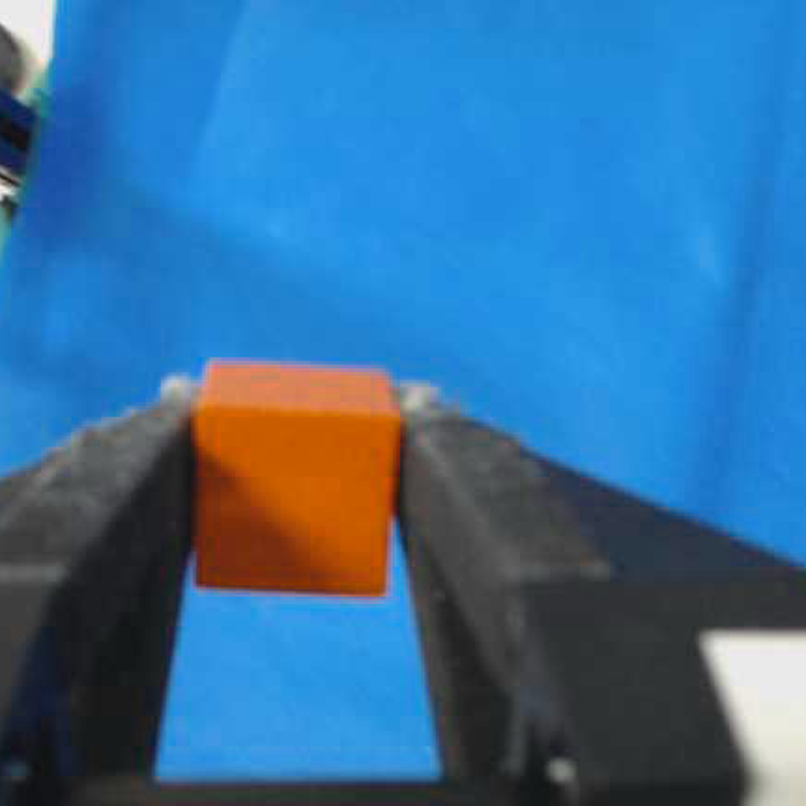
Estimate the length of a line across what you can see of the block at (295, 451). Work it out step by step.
True size ≈ 2.9 cm
Edge pixels: (288, 594), (300, 366)
Size in the image = √((300 - 288)² + (594 - 366)²) = 228 px
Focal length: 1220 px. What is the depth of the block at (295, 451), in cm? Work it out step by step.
Depth = focal length · true size / size in the image = 1220 · 2.9 / 228 = 15.5 cm
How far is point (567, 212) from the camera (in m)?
0.372
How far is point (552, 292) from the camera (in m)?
0.371
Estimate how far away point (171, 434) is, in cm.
13.0
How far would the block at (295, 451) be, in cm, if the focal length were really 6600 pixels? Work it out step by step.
Depth = focal length · true size / size in the image = 6600 · 2.9 / 228 = 83.9 cm
